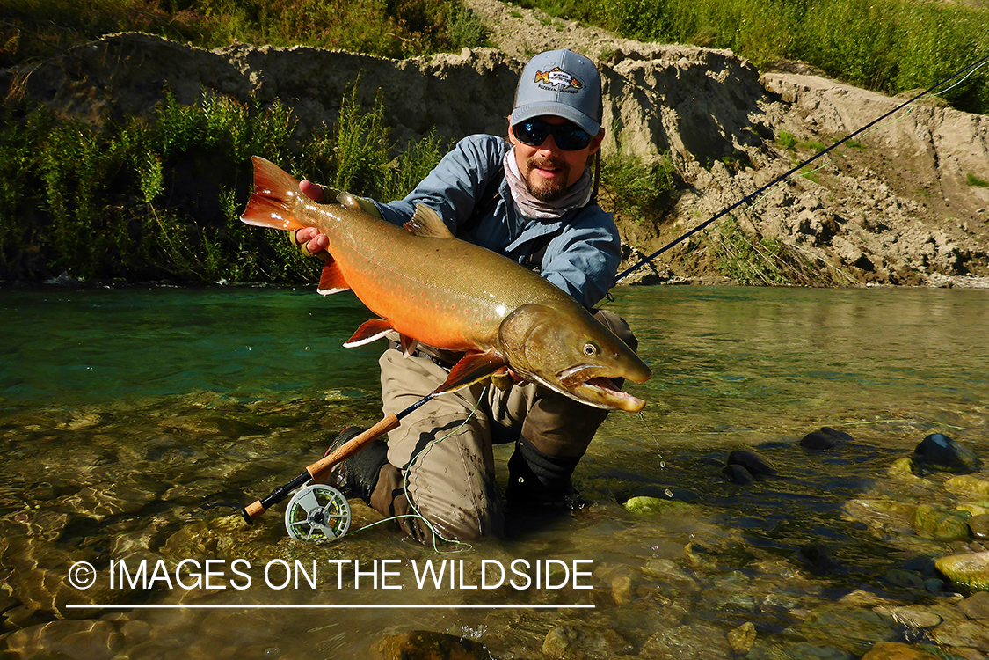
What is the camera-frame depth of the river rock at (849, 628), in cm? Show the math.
Edges: (808, 612), (893, 638)
True span across the view ≈ 27.7 cm
Span in pixels = √((893 - 808)² + (638 - 612)²) = 89 px
Focal length ≈ 670 px
Depth = focal length × true span / span in pixels = 670 × 27.7 / 89 = 208.5 cm
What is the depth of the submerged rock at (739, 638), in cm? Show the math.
Edges: (729, 643), (755, 629)
True span across the view ≈ 8.9 cm
Span in pixels = √((755 - 729)² + (643 - 629)²) = 30 px
Depth = focal length × true span / span in pixels = 670 × 8.9 / 30 = 198.8 cm
